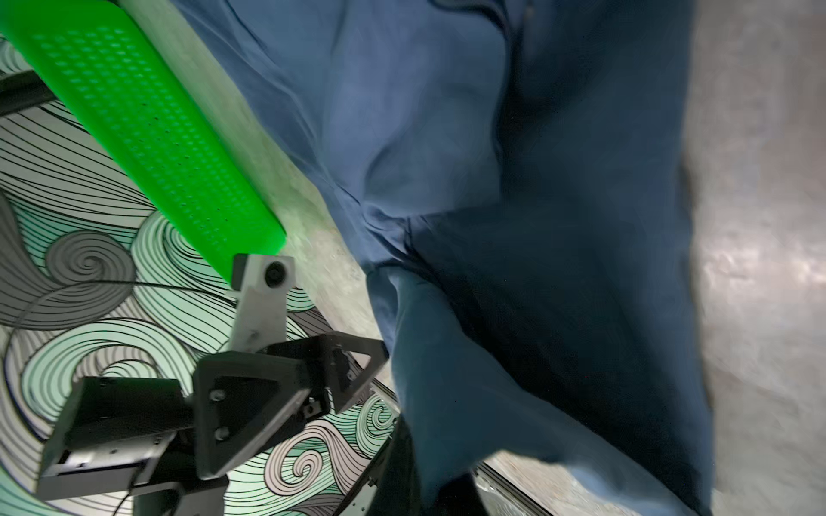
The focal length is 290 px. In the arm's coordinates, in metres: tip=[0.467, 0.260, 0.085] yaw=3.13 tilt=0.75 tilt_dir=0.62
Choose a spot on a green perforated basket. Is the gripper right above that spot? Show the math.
Green perforated basket: pixel (84, 45)
Going straight down, the gripper lands at: (525, 258)
Gap right in the image ≈ -0.427 m
Gap up in the image ≈ 0.014 m
Image right, in the arm's axes = (cos(yaw), sin(yaw)) = (cos(3.13), sin(3.13)) = (-1.000, 0.012)
Image up, in the arm's axes = (-sin(yaw), cos(yaw)) = (-0.012, -1.000)
Move = gap right * image right + gap up * image up = -0.427 * (-1.000, 0.012) + 0.014 * (-0.012, -1.000) = (0.427, -0.019) m
Target = tip + move = (0.467, 0.260) + (0.427, -0.019) = (0.894, 0.241) m
Length of the move = sqrt(0.427^2 + (-0.019)^2) = 0.427 m
Lined up (within 0.02 m)? 0.427 >= 0.02, so no
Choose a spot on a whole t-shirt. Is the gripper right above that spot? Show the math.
Whole t-shirt: pixel (385, 92)
Going straight down, the gripper lands at: (525, 258)
Gap right in the image ≈ -0.055 m
Gap up in the image ≈ 0.065 m
Image right, in the arm's axes = (cos(yaw), sin(yaw)) = (cos(3.13), sin(3.13)) = (-1.000, 0.012)
Image up, in the arm's axes = (-sin(yaw), cos(yaw)) = (-0.012, -1.000)
Move = gap right * image right + gap up * image up = -0.055 * (-1.000, 0.012) + 0.065 * (-0.012, -1.000) = (0.054, -0.066) m
Target = tip + move = (0.467, 0.260) + (0.054, -0.066) = (0.521, 0.194) m
Length of the move = sqrt(0.054^2 + (-0.066)^2) = 0.085 m
Lined up (within 0.02 m)? 0.085 >= 0.02, so no
